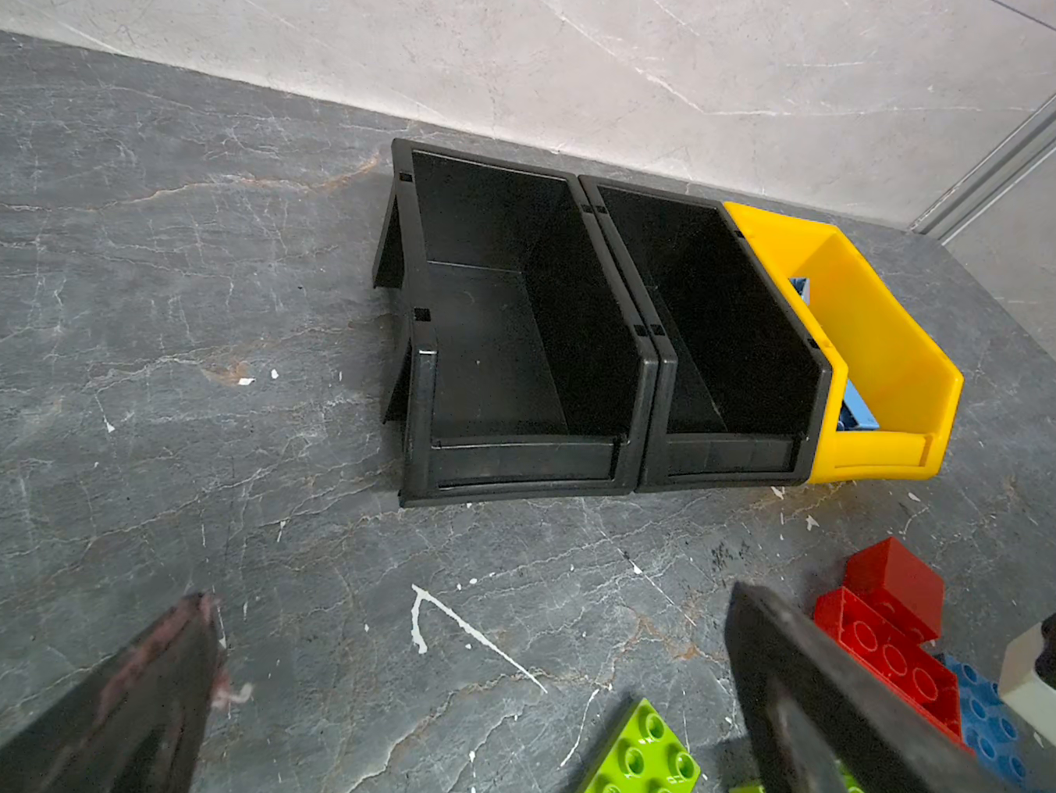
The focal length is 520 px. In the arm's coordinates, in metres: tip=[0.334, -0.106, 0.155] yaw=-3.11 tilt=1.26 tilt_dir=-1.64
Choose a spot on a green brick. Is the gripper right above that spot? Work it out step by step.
Green brick: pixel (643, 777)
Where the gripper would land: (363, 765)
Error right in the picture ~ 0.109 m
Error up in the picture ~ -0.002 m
Picture right, in the arm's axes = (cos(yaw), sin(yaw)) = (cos(-3.11), sin(-3.11)) = (-1.000, -0.032)
Picture up, in the arm's axes = (-sin(yaw), cos(yaw)) = (0.032, -1.000)
Move = error right * picture right + error up * picture up = 0.109 * (-1.000, -0.032) + (-0.002) * (0.032, -1.000) = (-0.109, -0.001) m
Goal = tip + move = (0.334, -0.106) + (-0.109, -0.001) = (0.225, -0.107) m
Distance to move = sqrt((-0.109)**2 + (-0.001)**2) = 0.109 m
Lined up (within 0.02 m)? 0.109 >= 0.02, so no
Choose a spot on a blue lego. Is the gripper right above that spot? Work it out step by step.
Blue lego: pixel (991, 735)
Where the gripper would land: (363, 765)
Error right in the picture ~ 0.303 m
Error up in the picture ~ 0.015 m
Picture right, in the arm's axes = (cos(yaw), sin(yaw)) = (cos(-3.11), sin(-3.11)) = (-1.000, -0.032)
Picture up, in the arm's axes = (-sin(yaw), cos(yaw)) = (0.032, -1.000)
Move = error right * picture right + error up * picture up = 0.303 * (-1.000, -0.032) + 0.015 * (0.032, -1.000) = (-0.303, -0.025) m
Goal = tip + move = (0.334, -0.106) + (-0.303, -0.025) = (0.031, -0.131) m
Distance to move = sqrt((-0.303)**2 + (-0.025)**2) = 0.304 m
Lined up (within 0.02 m)? 0.304 >= 0.02, so no
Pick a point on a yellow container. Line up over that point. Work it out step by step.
Yellow container: pixel (877, 344)
Where the gripper would land: (363, 765)
Error right in the picture ~ 0.330 m
Error up in the picture ~ 0.227 m
Picture right, in the arm's axes = (cos(yaw), sin(yaw)) = (cos(-3.11), sin(-3.11)) = (-1.000, -0.032)
Picture up, in the arm's axes = (-sin(yaw), cos(yaw)) = (0.032, -1.000)
Move = error right * picture right + error up * picture up = 0.330 * (-1.000, -0.032) + 0.227 * (0.032, -1.000) = (-0.323, -0.238) m
Goal = tip + move = (0.334, -0.106) + (-0.323, -0.238) = (0.011, -0.344) m
Distance to move = sqrt((-0.323)**2 + (-0.238)**2) = 0.401 m
Lined up before the move (within 0.02 m)? 0.401 >= 0.02, so no
